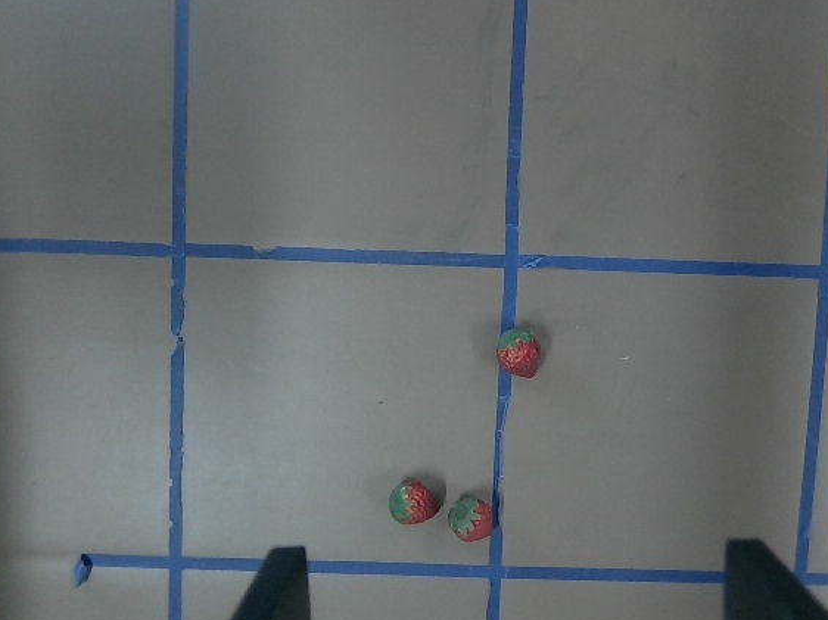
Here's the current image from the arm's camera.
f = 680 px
Prompt: What lateral offset separates the strawberry at (x=519, y=348) from the gripper's fingertips?
Response: right 2.6 centimeters

Prompt: How far forward, along the gripper's axis, is the strawberry at (x=519, y=348) from the tips of the jaws?
Response: about 32.2 centimeters

